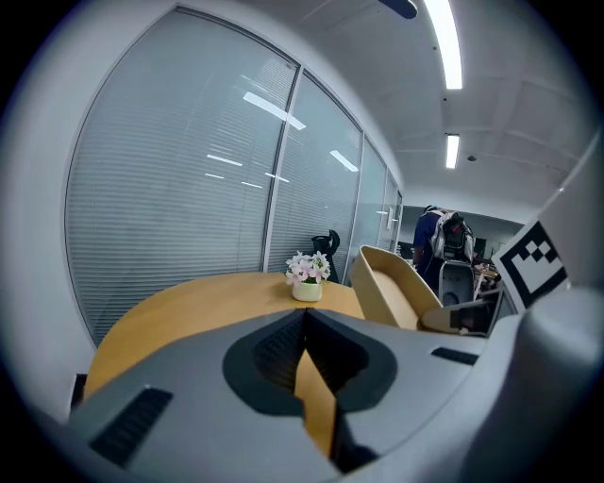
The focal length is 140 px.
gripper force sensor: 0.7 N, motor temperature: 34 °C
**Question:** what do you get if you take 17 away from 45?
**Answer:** 45 minus 17 is 28.

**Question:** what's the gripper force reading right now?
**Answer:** 0.7 N

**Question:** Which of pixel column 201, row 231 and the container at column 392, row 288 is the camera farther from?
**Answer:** pixel column 201, row 231

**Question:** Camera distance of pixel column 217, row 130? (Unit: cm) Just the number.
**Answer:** 53.6

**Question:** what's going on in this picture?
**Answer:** a gripper's-eye view of an office with a wooden table, a small pot of pink and white flowers, a tan open box next to another gripper, and a person with a backpack in the background.

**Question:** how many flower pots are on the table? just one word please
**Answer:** one

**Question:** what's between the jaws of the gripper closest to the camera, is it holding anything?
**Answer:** nothing, it's empty

